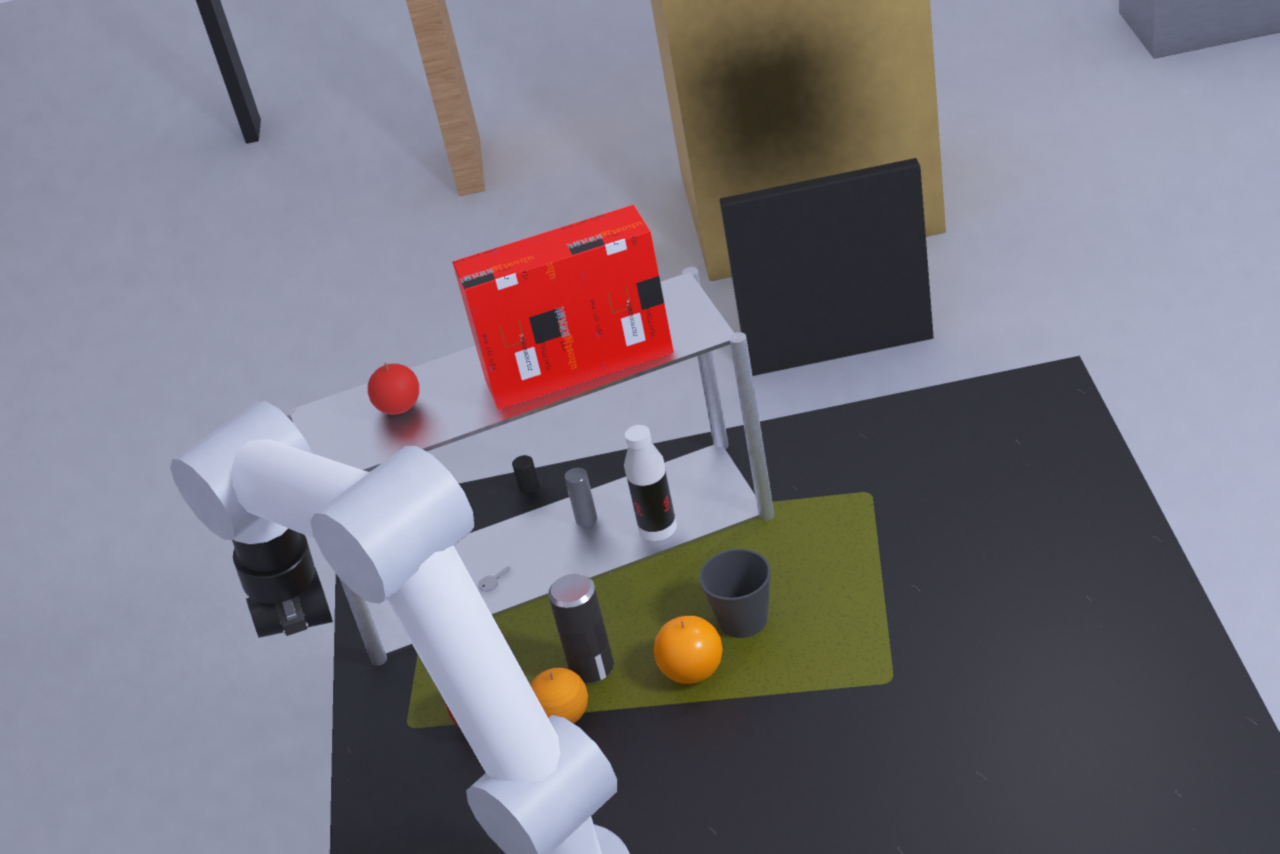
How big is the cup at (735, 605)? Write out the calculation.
Physical size ≈ 10.2 cm
Edge pixels: (735, 549), (735, 636)
Size in the image = 636 - 549 = 87 px
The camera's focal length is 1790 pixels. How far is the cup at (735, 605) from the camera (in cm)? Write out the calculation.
Distance from the camera = focal length * physical size / size in the image = 1790 * 10.2 / 87 = 209.9 cm
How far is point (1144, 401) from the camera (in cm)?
371.3
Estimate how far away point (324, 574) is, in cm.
372.0
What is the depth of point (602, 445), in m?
3.894
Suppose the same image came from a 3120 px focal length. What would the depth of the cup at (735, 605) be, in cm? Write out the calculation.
Distance from the camera = focal length * physical size / size in the image = 3120 * 10.2 / 87 = 365.8 cm
